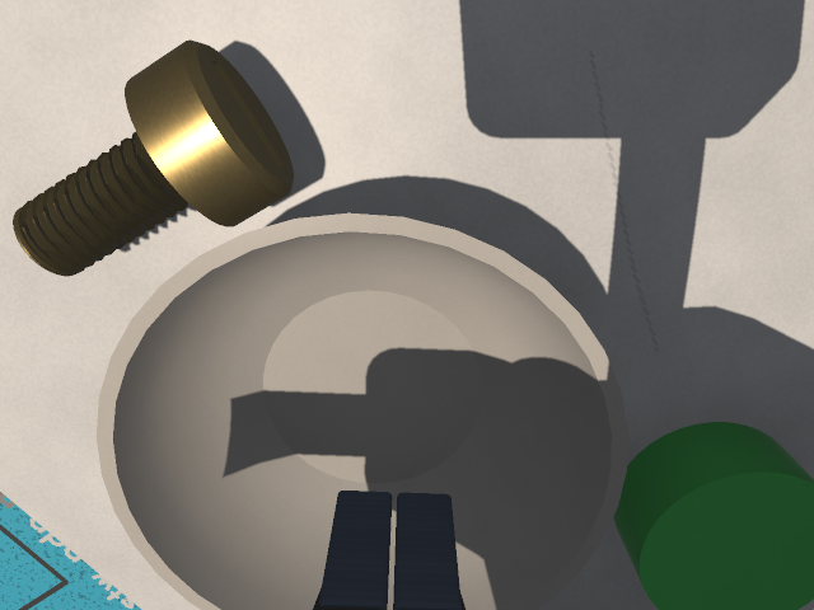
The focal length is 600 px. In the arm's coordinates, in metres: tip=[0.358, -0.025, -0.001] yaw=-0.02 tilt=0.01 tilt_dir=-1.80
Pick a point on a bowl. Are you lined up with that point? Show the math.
Bowl: at (359, 406)
Where the gripper would land: (397, 419)
Gap right in the image ≈ -0.010 m
Gap up in the image ≈ 0.004 m
Image right, in the arm's axes = (cos(yaw), sin(yaw)) = (cos(-0.02), sin(-0.02)) = (1.000, -0.020)
Image up, in the arm's axes = (-sin(yaw), cos(yaw)) = (0.020, 1.000)
Move = gap right · image right + gap up · image up = -0.010 · (1.000, -0.020) + 0.004 · (0.020, 1.000) = (-0.010, 0.004) m
Goal = tip + move = (0.358, -0.025) + (-0.010, 0.004) = (0.348, -0.021) m
Distance to move = √((-0.010)² + 0.004²) = 0.011 m
Lined up (within 0.02 m)? 0.011 < 0.02, so yes
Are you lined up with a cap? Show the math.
Cap: at (719, 521)
Where the gripper would land: (397, 419)
Gap right in the image ≈ 0.071 m
Gap up in the image ≈ -0.013 m
Image right, in the arm's axes = (cos(yaw), sin(yaw)) = (cos(-0.02), sin(-0.02)) = (1.000, -0.020)
Image up, in the arm's axes = (-sin(yaw), cos(yaw)) = (0.020, 1.000)
Move = gap right · image right + gap up · image up = 0.071 · (1.000, -0.020) + (-0.013) · (0.020, 1.000) = (0.071, -0.014) m
Goal = tip + move = (0.358, -0.025) + (0.071, -0.014) = (0.429, -0.039) m
Distance to move = √(0.071² + (-0.014)²) = 0.072 m
Lined up (within 0.02 m)? 0.072 ≥ 0.02, so no
